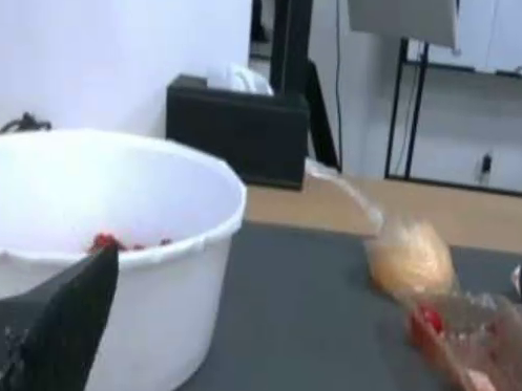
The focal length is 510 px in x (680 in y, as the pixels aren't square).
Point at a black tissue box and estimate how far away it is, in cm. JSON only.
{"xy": [249, 130], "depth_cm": 72.6}
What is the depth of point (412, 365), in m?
0.412
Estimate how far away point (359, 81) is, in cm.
308.8
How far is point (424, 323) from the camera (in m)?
0.415
